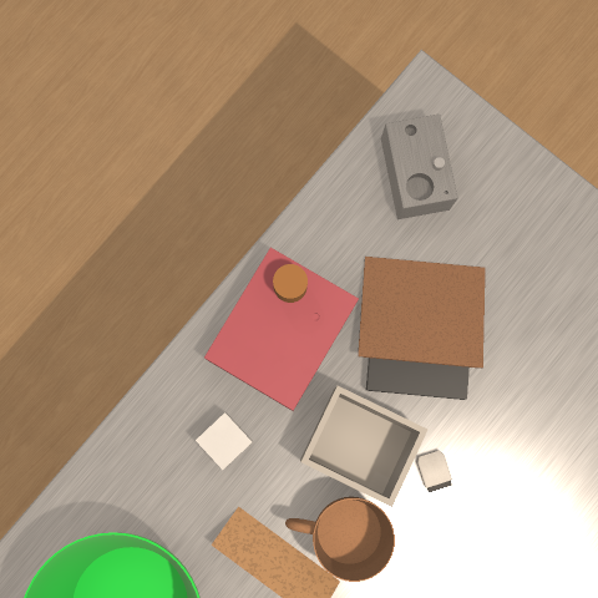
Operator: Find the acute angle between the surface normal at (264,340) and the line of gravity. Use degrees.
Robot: 0°
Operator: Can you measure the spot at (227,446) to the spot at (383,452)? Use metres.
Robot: 0.182 m
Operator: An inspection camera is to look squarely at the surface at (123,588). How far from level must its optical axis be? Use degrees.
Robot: 90°
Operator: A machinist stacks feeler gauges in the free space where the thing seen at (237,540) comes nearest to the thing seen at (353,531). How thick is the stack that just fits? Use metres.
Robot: 0.015 m
